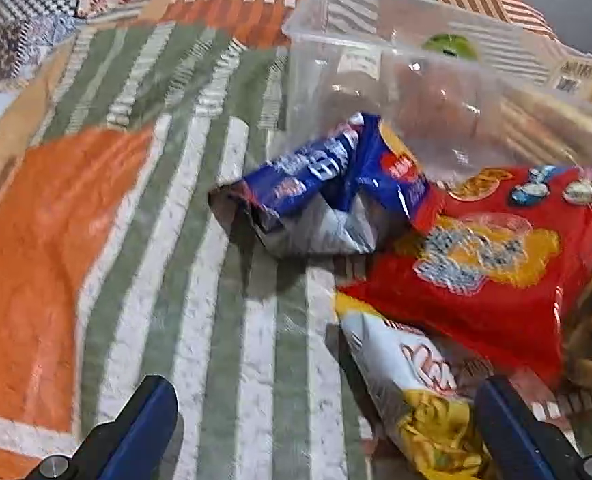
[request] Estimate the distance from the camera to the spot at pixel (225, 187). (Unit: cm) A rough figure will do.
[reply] 20 cm
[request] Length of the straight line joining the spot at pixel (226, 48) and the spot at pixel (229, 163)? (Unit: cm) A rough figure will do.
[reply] 12 cm
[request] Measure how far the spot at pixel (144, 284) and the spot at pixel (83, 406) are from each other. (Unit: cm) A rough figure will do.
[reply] 6 cm
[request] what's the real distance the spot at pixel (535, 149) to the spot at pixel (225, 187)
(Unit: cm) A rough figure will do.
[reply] 16 cm
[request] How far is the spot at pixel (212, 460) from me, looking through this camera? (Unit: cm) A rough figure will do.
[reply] 12 cm
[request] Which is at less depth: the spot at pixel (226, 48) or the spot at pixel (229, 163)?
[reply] The spot at pixel (229, 163)
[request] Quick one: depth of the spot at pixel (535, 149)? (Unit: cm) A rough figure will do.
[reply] 19 cm
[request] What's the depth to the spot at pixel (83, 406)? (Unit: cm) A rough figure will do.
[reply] 13 cm
